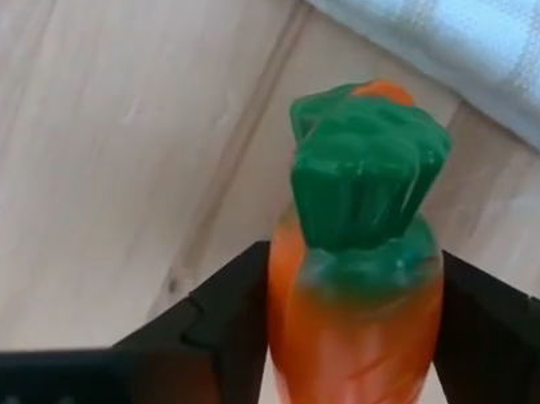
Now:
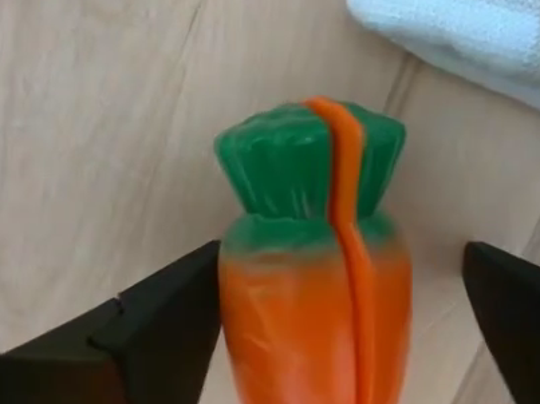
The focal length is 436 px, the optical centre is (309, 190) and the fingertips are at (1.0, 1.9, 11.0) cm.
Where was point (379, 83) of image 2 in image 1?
[270, 23]
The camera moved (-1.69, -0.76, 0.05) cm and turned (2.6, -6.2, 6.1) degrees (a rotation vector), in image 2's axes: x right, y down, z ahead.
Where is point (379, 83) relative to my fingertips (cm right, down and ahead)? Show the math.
Same point in image 1: (270, 23)
Lens distortion: small
With the camera's turn undone = (270, 23) rotated by (-2.6, 6.2, -6.1) degrees = (301, 49)
Disparity in x = 301 - 379 = -78 px
Pixels from centre = 301 - 309 = -8 px
Depth = (focal length * move right - pixels from centre * move ahead) / disparity = (436 * (-1.69) - (-8) * 0.05) / (-78) = (-736.84 - (-0.4)) / (-78) = -736.44 / (-78) = 9.4 cm
Right of the camera = (x - centre x) * depth / focal length = (379 - 309) * 9.4 / 436 = 1.5 cm
Down from the camera = (y - centre y) * depth / focal length = (83 - 190) * 9.4 / 436 = -2.3 cm
From the fingertips = (right, down, depth) - fingertips = (1.5, -2.3, 9.4) - (1.0, 1.9, 11.0) = (0.5, -4.2, -1.6) cm
Would the fingertips close on that exact spot? no
